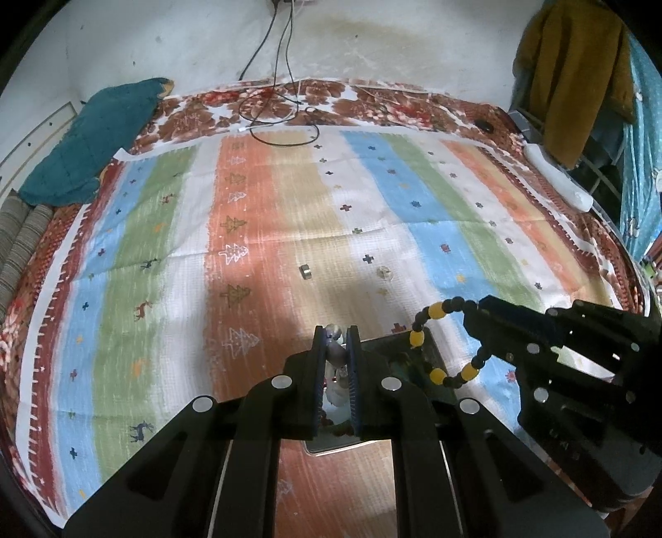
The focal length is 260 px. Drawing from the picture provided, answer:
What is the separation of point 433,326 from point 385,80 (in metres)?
1.020

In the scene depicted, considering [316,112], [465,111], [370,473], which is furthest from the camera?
[465,111]

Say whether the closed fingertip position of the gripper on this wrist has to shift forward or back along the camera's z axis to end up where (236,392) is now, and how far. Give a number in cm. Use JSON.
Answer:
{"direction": "forward", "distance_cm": 10.0}

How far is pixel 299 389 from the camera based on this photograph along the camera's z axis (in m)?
0.079

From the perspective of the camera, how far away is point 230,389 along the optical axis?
231 millimetres

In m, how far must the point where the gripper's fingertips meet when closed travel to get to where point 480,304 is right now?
0.087

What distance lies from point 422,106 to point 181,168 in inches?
34.47

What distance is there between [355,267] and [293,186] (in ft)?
0.685

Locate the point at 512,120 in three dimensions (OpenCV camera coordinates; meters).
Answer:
(0.884, -0.764, 0.868)

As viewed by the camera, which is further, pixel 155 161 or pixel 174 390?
pixel 155 161

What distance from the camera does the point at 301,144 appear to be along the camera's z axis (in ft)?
1.826

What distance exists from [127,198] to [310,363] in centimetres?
57.6

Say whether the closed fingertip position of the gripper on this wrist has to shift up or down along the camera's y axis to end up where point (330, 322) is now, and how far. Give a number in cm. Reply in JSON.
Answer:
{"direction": "down", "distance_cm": 2.5}

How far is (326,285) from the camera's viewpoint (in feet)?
1.098

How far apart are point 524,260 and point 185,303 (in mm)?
600

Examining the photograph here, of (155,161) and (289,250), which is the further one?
(155,161)

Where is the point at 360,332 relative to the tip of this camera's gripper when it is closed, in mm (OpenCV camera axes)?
(31, 37, 170)

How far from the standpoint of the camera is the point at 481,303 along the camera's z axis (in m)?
0.132

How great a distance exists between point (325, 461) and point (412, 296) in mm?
236

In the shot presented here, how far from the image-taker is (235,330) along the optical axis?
0.899 ft

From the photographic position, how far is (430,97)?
86.1cm

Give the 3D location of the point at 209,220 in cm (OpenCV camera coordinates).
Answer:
(-20.8, -8.7, 37.7)

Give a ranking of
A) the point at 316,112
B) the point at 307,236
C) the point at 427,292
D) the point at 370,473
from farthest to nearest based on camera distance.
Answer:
the point at 316,112 > the point at 307,236 > the point at 427,292 > the point at 370,473

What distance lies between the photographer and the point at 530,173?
0.737m

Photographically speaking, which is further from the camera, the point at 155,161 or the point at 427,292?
the point at 155,161

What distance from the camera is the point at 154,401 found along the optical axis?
0.204 meters

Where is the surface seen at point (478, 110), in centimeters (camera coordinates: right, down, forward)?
(66.7, -75.5, 86.6)
